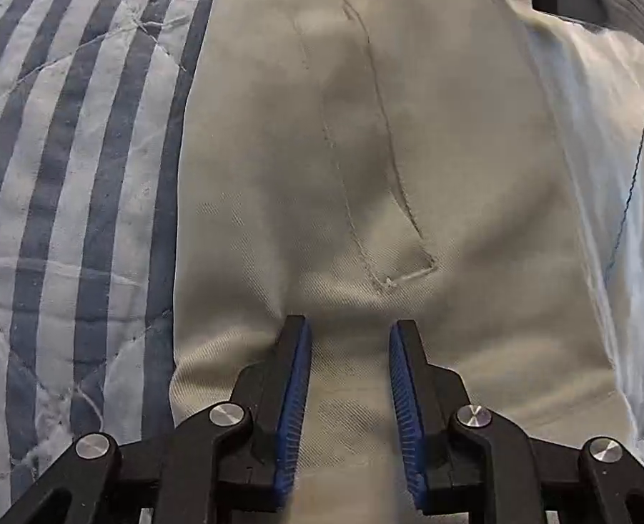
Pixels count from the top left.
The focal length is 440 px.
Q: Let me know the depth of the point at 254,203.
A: About 118 millimetres from the camera.
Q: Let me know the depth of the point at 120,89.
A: About 131 millimetres from the camera.
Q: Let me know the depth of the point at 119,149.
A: About 126 millimetres from the camera.
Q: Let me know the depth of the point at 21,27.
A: About 123 millimetres from the camera.
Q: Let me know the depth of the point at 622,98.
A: About 216 millimetres from the camera.
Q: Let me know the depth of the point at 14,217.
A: About 110 millimetres from the camera.
